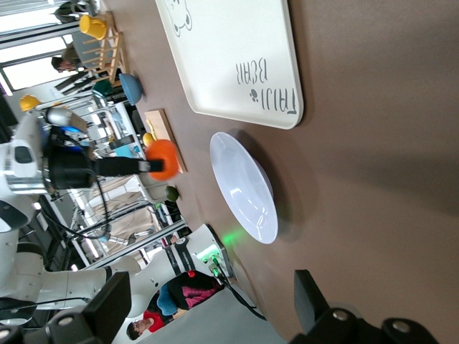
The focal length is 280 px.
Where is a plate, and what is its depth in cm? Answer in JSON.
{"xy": [244, 186], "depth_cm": 54.9}
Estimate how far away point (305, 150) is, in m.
0.34
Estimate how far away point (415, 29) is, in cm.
18.4
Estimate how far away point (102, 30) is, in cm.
106.4
